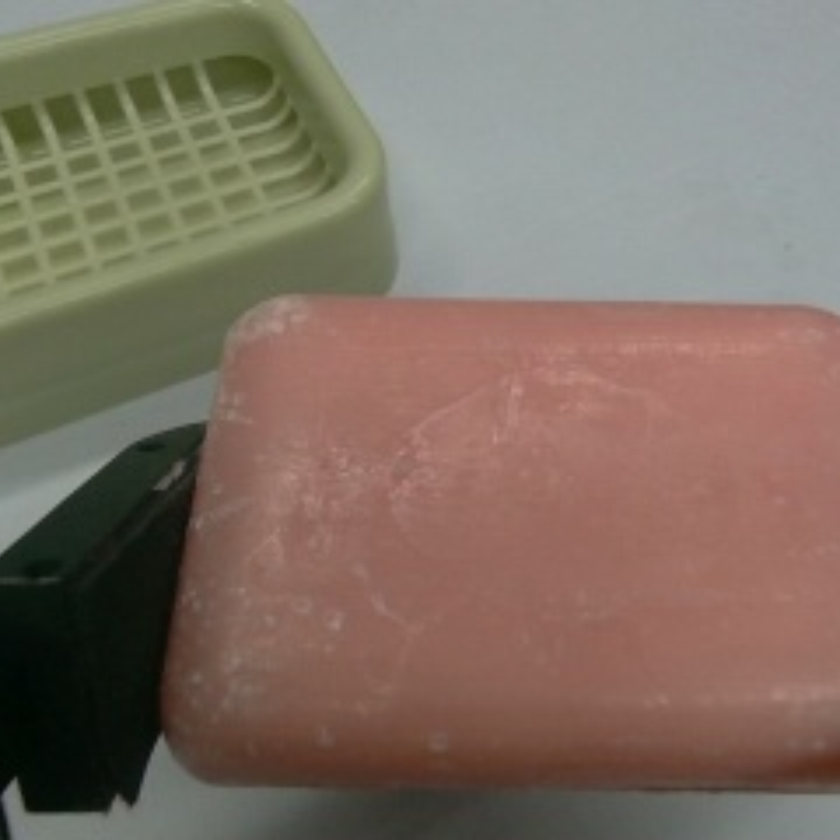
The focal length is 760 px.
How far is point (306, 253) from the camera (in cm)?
15.8
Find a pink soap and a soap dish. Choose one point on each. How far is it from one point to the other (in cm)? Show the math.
Pink soap: at (561, 568), depth: about 6.9 cm
Soap dish: at (36, 197), depth: about 17.5 cm
Difference in the image plane: about 12.6 cm
Depth difference = 17.5 - 6.9 = 10.6 cm
Distance = sqrt(difference in the image plane^2 + depth difference^2) = sqrt(12.6^2 + 10.6^2) = 16.5 cm
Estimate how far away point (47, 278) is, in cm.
16.3
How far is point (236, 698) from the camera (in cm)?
6.4
